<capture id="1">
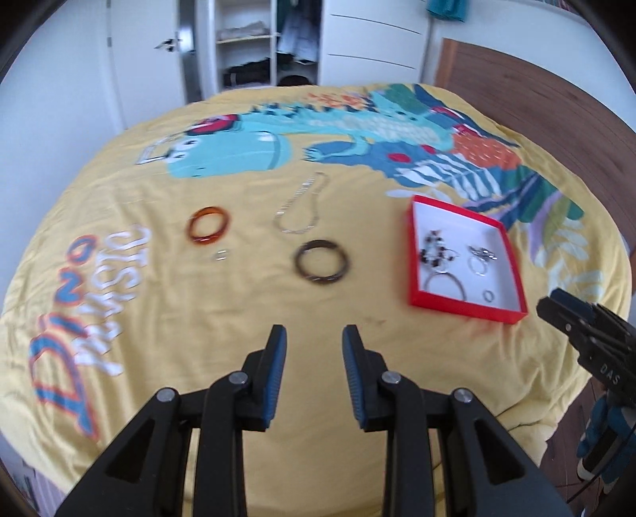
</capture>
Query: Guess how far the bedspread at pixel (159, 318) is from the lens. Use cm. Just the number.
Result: 27.3
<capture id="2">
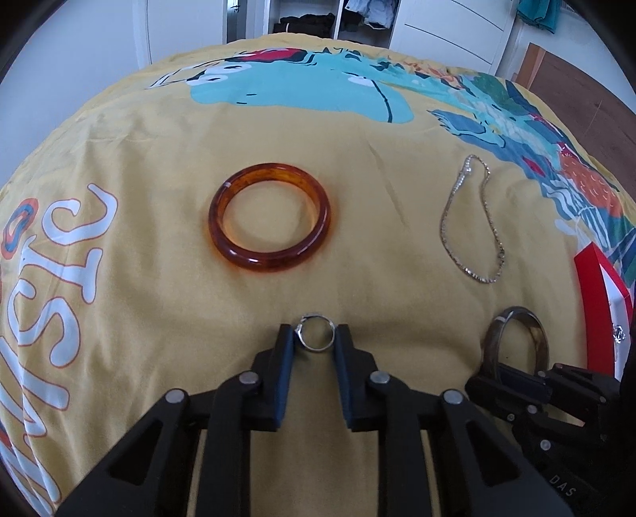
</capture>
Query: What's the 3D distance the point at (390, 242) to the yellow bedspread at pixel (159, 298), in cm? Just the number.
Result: 13.4
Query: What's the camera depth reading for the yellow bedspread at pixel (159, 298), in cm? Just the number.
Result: 10.8
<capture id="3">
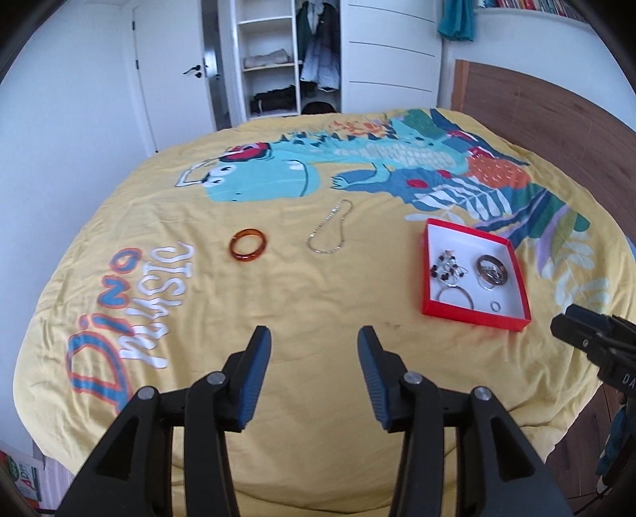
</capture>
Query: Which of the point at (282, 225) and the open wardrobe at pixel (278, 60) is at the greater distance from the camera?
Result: open wardrobe at pixel (278, 60)
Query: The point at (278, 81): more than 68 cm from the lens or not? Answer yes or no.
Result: Yes.
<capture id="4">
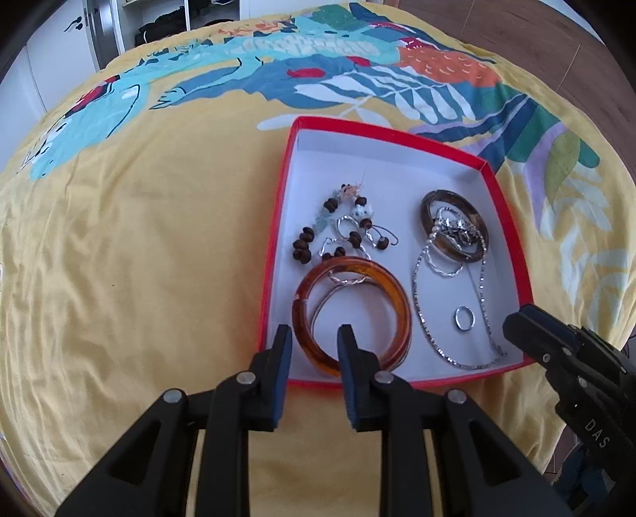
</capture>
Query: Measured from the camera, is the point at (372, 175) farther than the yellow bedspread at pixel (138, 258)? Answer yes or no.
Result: Yes.
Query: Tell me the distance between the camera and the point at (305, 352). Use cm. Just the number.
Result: 13.5
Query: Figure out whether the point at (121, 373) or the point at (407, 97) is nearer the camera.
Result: point at (121, 373)
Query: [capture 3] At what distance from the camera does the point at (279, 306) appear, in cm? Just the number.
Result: 36.6
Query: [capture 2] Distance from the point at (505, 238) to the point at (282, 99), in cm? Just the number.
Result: 27.3
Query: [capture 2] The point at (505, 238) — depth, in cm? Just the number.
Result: 16.3
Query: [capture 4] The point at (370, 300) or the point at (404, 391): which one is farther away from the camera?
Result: point at (370, 300)
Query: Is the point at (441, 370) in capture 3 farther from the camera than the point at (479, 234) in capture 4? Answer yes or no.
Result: Yes.
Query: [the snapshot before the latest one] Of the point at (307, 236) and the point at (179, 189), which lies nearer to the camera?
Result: point at (307, 236)
